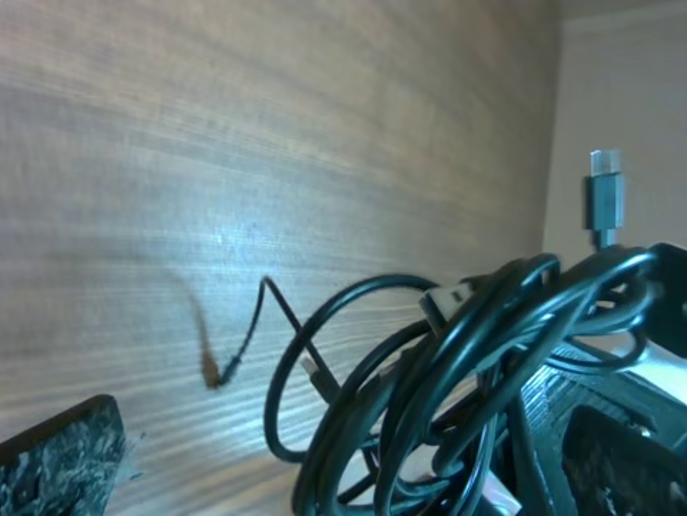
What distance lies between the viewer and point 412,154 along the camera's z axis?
1.564ft

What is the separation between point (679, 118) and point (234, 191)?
81.5cm

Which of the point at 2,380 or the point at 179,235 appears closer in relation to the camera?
the point at 2,380

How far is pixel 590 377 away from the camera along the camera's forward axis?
15.7 centimetres

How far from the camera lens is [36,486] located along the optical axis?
2.75 inches

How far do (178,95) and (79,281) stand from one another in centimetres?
11.7

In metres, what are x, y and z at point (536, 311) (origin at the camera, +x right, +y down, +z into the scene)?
(0.055, 0.015, 0.132)

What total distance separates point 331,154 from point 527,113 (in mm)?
499

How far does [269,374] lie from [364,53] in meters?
0.28

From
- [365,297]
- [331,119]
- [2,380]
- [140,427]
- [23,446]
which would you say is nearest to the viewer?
[23,446]

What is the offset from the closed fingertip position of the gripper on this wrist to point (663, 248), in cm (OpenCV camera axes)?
(14.2, -3.8, 10.7)

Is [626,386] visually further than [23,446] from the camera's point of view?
Yes

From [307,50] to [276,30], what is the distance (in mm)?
31

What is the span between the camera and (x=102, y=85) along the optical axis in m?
0.24

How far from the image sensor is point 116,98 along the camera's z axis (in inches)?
9.54

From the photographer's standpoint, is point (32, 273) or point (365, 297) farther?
point (365, 297)

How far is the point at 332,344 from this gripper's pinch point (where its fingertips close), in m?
0.31

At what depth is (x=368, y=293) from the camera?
0.43 m

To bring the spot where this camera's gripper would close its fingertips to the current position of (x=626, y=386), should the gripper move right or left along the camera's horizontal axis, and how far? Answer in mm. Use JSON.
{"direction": "right", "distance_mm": 96}

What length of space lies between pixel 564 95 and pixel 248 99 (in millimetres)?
777

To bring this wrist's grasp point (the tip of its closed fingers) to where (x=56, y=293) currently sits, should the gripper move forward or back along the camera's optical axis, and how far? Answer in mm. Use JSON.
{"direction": "forward", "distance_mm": 133}

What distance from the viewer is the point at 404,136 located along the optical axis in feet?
1.51

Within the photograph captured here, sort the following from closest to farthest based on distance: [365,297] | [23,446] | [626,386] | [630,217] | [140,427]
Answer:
[23,446]
[626,386]
[140,427]
[365,297]
[630,217]

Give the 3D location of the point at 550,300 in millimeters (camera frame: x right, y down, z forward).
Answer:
(60, 12, 133)

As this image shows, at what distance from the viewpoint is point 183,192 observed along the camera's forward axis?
278 millimetres

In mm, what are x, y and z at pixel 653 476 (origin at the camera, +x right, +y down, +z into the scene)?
(47, 33, 69)

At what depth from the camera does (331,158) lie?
14.91 inches
